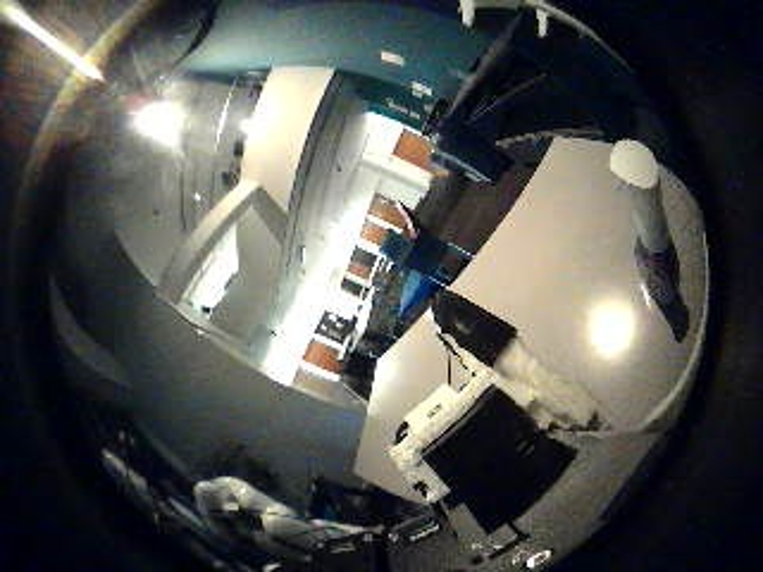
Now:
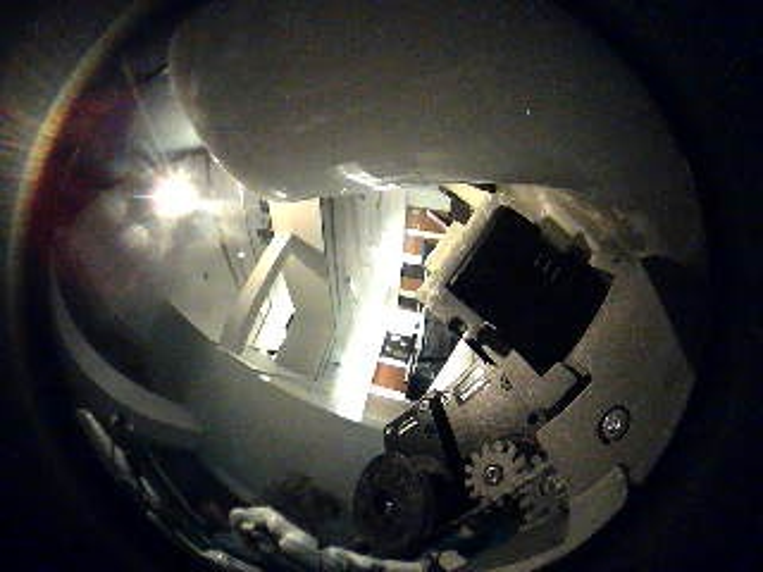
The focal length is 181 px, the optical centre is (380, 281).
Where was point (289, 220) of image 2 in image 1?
[260, 171]
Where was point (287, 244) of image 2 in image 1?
[250, 195]
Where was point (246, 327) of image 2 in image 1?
[188, 277]
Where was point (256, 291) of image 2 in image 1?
[204, 240]
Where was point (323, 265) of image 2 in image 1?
[281, 228]
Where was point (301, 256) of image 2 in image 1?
[262, 212]
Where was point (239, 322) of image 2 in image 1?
[181, 271]
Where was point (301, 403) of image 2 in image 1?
[237, 366]
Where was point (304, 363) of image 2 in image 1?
[240, 326]
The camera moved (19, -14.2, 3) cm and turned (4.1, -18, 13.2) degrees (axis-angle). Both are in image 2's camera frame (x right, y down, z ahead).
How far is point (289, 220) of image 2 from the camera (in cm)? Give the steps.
Match in image 1: (260, 171)
Lens distortion: too large to triangulate
Depth ≈ 361.7 cm
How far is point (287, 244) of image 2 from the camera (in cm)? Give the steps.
Match in image 1: (250, 195)
Lens distortion: too large to triangulate
Depth ≈ 367.7 cm
